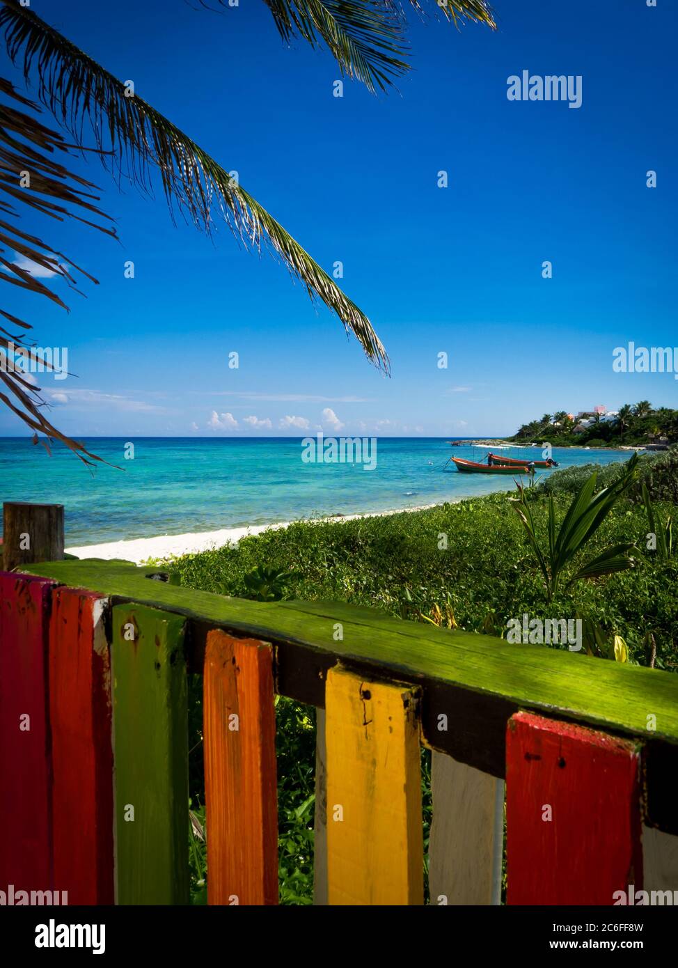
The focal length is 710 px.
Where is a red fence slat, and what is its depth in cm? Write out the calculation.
Location: (81, 747)
Endpoints: (76, 590), (84, 901)
Size in pixels = √((84 − 76)² + (901 − 590)²) = 311 px
Actual size ≈ 42.4 cm
Depth = focal length × actual size ÷ size in pixels = 710 × 42.4 ÷ 311 = 96.8 cm
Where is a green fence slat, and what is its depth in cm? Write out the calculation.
Location: (150, 758)
Endpoints: (147, 607), (153, 903)
Size in pixels = √((153 − 147)² + (903 − 607)²) = 296 px
Actual size ≈ 38.4 cm
Depth = focal length × actual size ÷ size in pixels = 710 × 38.4 ÷ 296 = 92.1 cm
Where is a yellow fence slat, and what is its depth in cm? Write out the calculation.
Location: (374, 792)
Endpoints: (367, 682), (377, 902)
Size in pixels = √((377 − 367)² + (902 − 682)²) = 220 px
Actual size ≈ 24.7 cm
Depth = focal length × actual size ÷ size in pixels = 710 × 24.7 ÷ 220 = 79.7 cm
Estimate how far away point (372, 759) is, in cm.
79.3
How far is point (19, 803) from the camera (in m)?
1.03
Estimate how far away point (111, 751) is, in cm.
96.3
